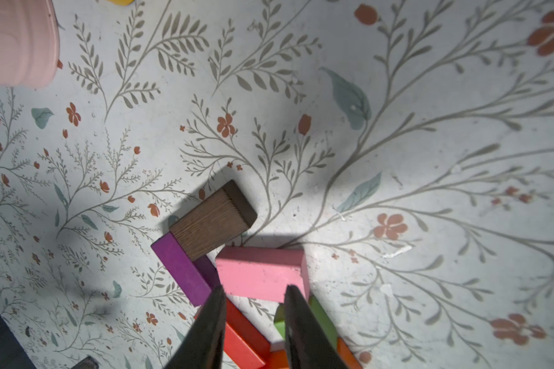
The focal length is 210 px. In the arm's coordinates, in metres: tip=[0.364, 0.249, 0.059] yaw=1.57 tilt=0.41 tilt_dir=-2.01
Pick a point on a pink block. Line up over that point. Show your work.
Pink block: pixel (257, 272)
Where the gripper would land: (286, 237)
Error right in the image ≈ -0.013 m
Error up in the image ≈ -0.015 m
Image right, in the arm's axes = (cos(yaw), sin(yaw)) = (cos(1.57), sin(1.57)) = (0.001, 1.000)
Image up, in the arm's axes = (-sin(yaw), cos(yaw)) = (-1.000, 0.001)
Move = error right × image right + error up × image up = -0.013 × (0.001, 1.000) + (-0.015) × (-1.000, 0.001) = (0.015, -0.013) m
New position = tip + move = (0.364, 0.249) + (0.015, -0.013) = (0.379, 0.236) m
Distance to move = √(0.015² + (-0.013)²) = 0.01985 m
Lined up already (within 0.02 m)? 0.01985 < 0.02, so yes
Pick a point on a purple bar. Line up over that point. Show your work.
Purple bar: pixel (187, 276)
Where the gripper would land: (286, 237)
Error right in the image ≈ -0.071 m
Error up in the image ≈ -0.039 m
Image right, in the arm's axes = (cos(yaw), sin(yaw)) = (cos(1.57), sin(1.57)) = (0.001, 1.000)
Image up, in the arm's axes = (-sin(yaw), cos(yaw)) = (-1.000, 0.001)
Move = error right × image right + error up × image up = -0.071 × (0.001, 1.000) + (-0.039) × (-1.000, 0.001) = (0.039, -0.071) m
New position = tip + move = (0.364, 0.249) + (0.039, -0.071) = (0.403, 0.178) m
Distance to move = √(0.039² + (-0.071)²) = 0.081 m
Lined up already (within 0.02 m)? 0.081 ≥ 0.02, so no
